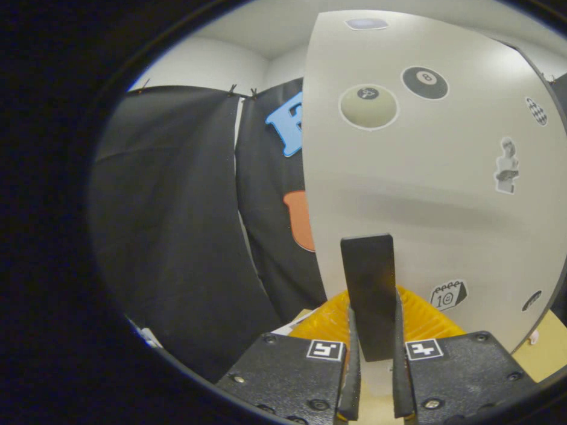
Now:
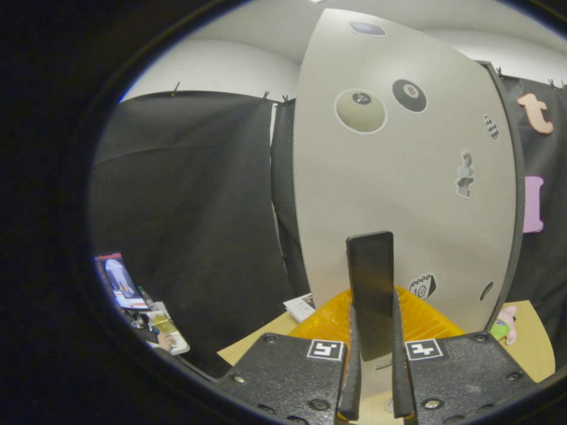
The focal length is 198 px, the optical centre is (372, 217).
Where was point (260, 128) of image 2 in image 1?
[225, 125]
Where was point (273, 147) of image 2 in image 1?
[238, 147]
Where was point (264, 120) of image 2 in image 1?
[229, 117]
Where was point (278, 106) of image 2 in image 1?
[245, 100]
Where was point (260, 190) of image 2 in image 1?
[225, 198]
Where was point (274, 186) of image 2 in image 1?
[240, 193]
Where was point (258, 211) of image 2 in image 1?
[225, 222]
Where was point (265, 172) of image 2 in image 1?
[229, 178]
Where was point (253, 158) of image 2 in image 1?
[216, 162]
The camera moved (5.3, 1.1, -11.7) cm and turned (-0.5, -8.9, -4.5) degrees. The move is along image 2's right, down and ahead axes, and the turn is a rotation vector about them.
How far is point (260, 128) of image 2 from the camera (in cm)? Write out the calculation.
Same point in image 1: (225, 125)
Lens distortion: too large to triangulate
Estimated depth ≈ 100.3 cm
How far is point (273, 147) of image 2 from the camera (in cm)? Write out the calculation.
Same point in image 1: (238, 147)
Lens distortion: too large to triangulate
Estimated depth ≈ 112.8 cm
